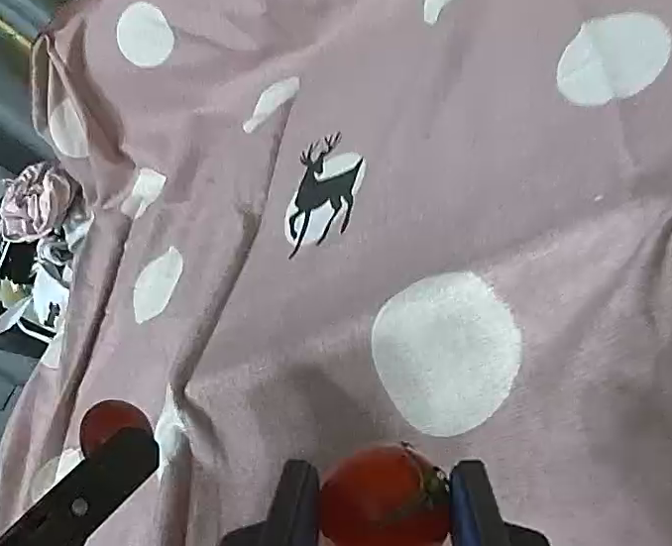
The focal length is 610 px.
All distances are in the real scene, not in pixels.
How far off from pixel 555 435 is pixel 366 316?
98 mm

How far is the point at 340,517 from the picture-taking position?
118 mm

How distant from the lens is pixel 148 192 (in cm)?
60.9

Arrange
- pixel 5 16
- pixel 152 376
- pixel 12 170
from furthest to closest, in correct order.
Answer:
pixel 12 170 → pixel 5 16 → pixel 152 376

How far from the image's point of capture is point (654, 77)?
25.1 cm

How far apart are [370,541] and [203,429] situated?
222mm

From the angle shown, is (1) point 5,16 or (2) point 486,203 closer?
(2) point 486,203

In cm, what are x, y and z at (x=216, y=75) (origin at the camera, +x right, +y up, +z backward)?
(-11.9, 19.5, -57.0)

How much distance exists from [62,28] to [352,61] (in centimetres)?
34.3

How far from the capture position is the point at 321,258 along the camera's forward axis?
1.137 feet

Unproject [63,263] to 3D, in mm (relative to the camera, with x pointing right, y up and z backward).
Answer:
(-354, 18, -736)

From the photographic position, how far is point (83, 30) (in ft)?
1.890

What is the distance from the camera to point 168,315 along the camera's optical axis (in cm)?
44.7

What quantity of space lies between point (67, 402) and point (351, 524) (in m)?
0.453

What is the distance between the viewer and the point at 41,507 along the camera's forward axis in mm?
148

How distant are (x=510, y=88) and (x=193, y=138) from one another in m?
0.357

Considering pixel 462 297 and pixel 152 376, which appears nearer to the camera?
pixel 462 297

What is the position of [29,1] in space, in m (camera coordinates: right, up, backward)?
(-0.514, 0.457, -0.846)

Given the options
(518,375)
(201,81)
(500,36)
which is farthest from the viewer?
(201,81)

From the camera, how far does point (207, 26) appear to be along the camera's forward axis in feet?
1.758

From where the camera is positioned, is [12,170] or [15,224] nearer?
[15,224]

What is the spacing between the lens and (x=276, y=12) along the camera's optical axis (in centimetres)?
50.9

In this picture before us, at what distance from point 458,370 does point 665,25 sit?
0.208m
